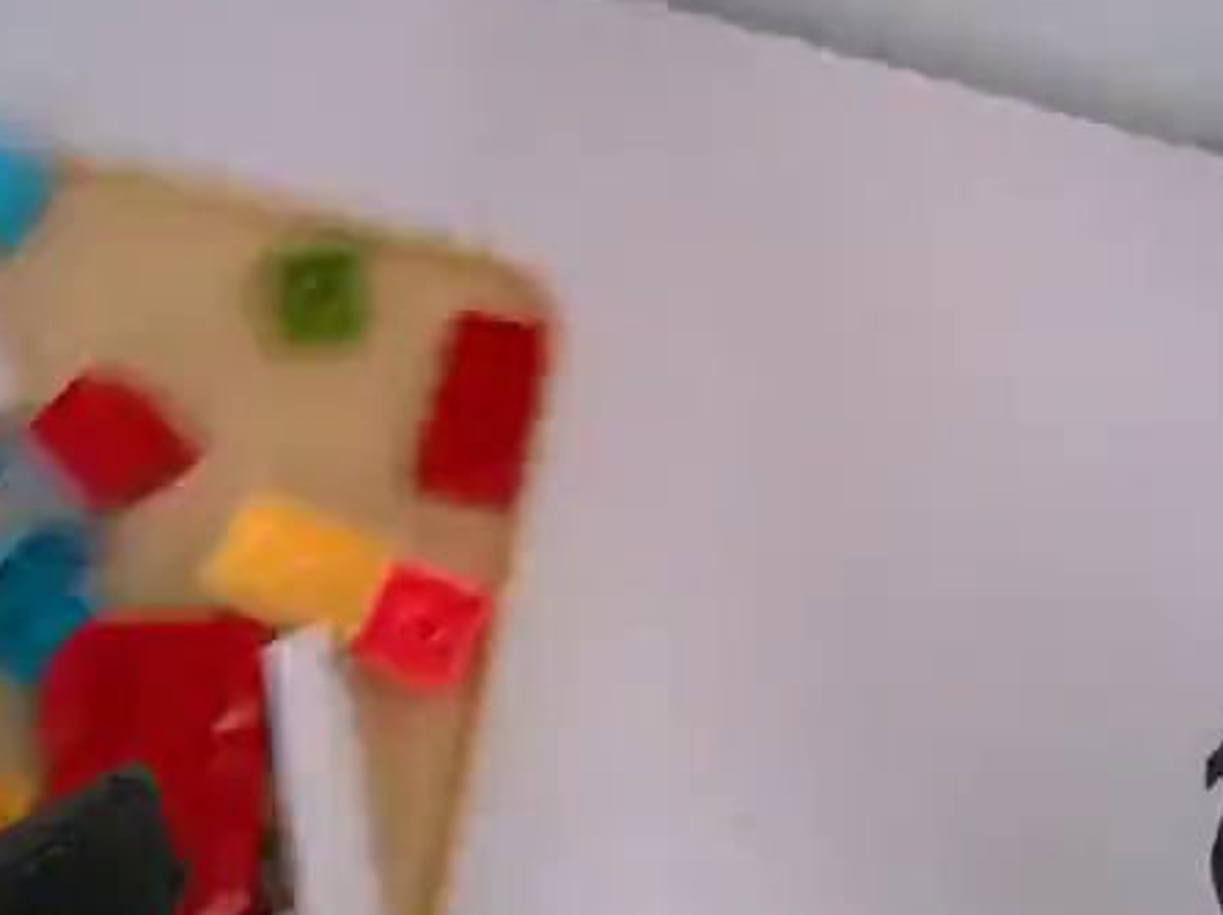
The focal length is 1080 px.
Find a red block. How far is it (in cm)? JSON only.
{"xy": [487, 391], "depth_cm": 36.0}
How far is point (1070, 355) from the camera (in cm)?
45.2
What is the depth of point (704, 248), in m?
0.436
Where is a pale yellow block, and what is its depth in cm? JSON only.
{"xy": [287, 564], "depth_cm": 31.8}
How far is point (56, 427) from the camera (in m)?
0.317
